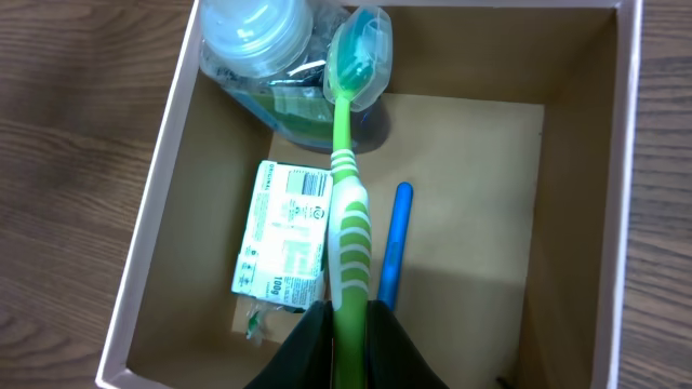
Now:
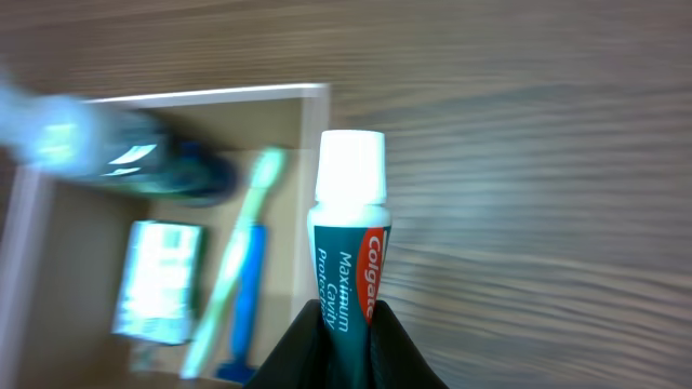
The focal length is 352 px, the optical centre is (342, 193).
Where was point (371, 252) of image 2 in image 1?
moved
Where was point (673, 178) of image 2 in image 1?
out of view
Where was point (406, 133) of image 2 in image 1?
hidden
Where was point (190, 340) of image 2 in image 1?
hidden
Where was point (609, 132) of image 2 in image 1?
out of view
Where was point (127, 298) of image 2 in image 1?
[250, 252]
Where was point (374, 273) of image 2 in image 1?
moved
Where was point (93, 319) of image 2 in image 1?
[210, 270]
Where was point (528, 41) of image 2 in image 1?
out of view
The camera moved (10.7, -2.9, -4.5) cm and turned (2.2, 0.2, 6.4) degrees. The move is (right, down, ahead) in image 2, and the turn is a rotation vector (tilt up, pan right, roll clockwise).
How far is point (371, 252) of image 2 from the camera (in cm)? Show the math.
In image 1: it moved, so can't triangulate
Depth ~ 7.7 cm
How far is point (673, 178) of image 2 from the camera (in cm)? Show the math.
In image 1: out of view, so can't triangulate
Depth ~ 21.6 cm
